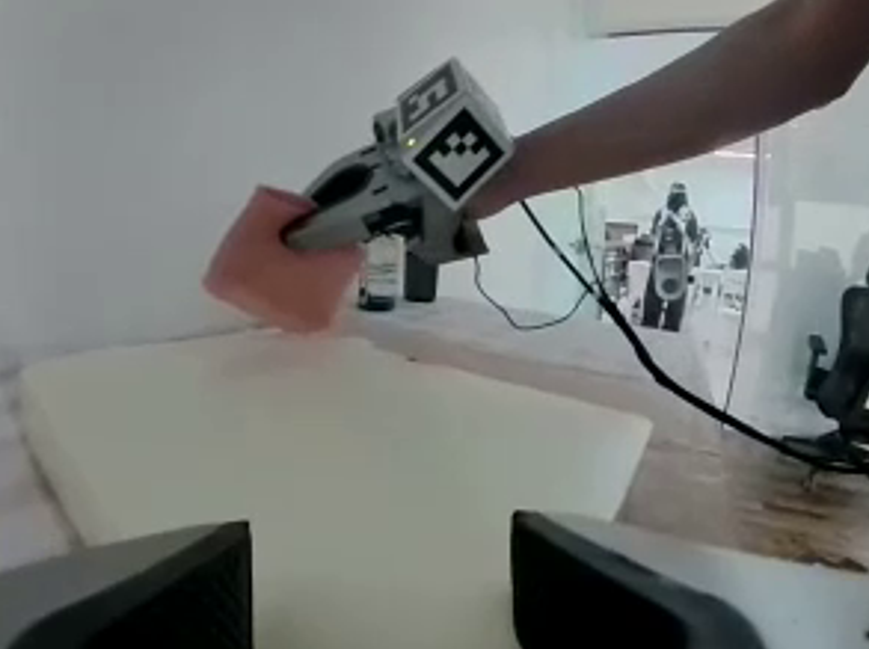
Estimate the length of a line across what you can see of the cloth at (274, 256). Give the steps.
Actual span ≈ 12.0 cm
Opposite edges: (225, 232), (347, 293)
Apparent span = √((347 − 225)² + (293 − 232)²) = 136 px
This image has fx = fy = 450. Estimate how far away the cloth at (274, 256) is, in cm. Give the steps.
Depth = focal length × actual span / apparent span = 450 × 12.0 / 136 = 39.7 cm
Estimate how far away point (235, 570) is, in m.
0.092
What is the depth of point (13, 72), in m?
0.388
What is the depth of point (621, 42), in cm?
228.4
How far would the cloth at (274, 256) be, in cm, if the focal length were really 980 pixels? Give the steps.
Depth = focal length × actual span / apparent span = 980 × 12.0 / 136 = 86.5 cm
